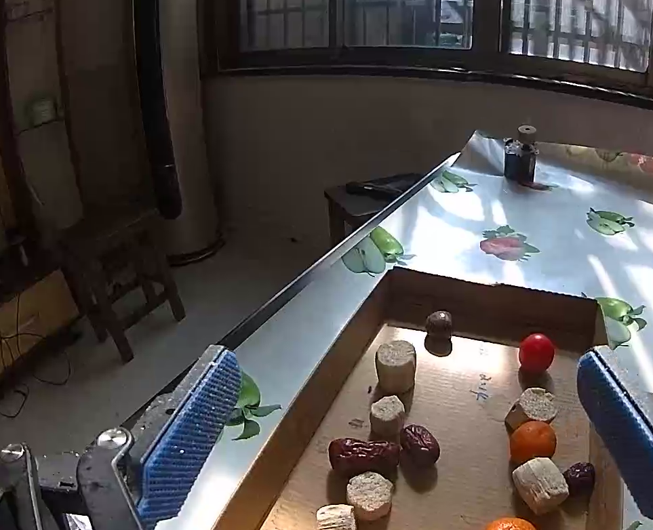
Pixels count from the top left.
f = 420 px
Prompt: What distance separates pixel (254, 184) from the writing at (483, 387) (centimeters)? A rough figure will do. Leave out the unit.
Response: 184

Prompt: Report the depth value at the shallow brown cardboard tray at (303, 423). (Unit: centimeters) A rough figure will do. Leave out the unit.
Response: 27

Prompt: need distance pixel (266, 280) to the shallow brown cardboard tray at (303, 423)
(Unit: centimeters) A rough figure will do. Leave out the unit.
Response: 156

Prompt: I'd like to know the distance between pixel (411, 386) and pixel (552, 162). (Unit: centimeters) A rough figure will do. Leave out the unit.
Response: 58

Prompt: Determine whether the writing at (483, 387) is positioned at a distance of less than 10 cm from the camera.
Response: No.

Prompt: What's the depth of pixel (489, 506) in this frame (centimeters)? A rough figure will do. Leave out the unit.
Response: 21

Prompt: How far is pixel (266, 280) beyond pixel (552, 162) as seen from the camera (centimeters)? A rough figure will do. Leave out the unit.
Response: 114

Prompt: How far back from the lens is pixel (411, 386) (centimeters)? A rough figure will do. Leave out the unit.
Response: 30

